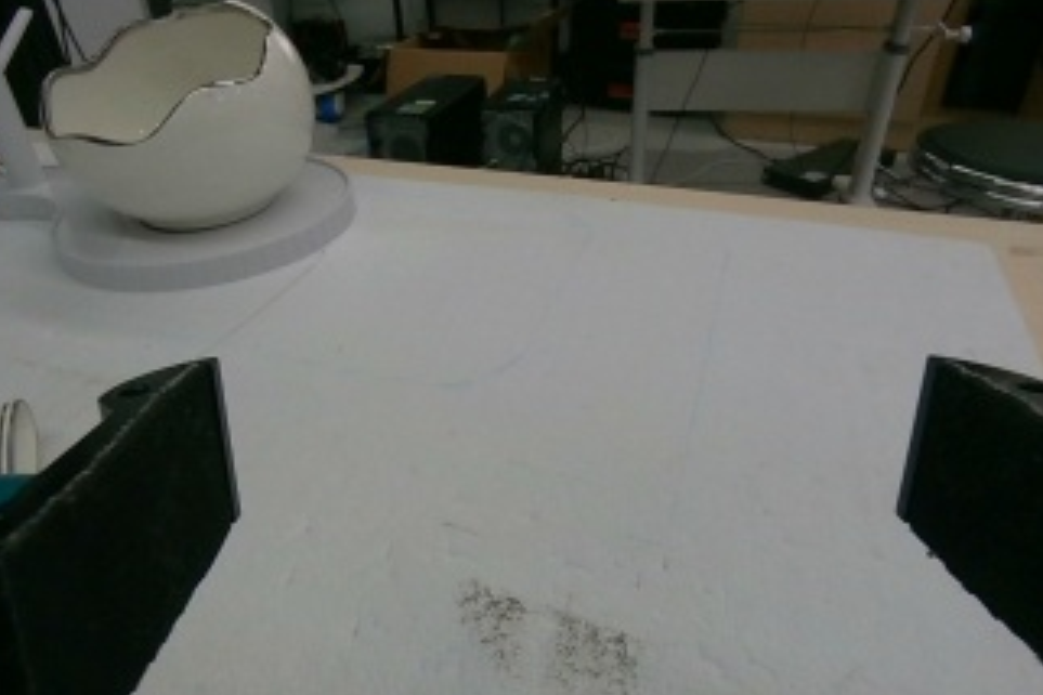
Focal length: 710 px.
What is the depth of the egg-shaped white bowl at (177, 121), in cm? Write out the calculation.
Real span ~ 12.8 cm
Opposite edges: (71, 180), (301, 65)
Apparent span = sqrt((301 - 71)**2 + (180 - 65)**2) = 257 px
Depth = focal length * real span / apparent span = 710 * 12.8 / 257 = 35.4 cm
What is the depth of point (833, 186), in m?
1.968
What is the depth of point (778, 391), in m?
0.264
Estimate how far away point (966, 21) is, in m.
2.097
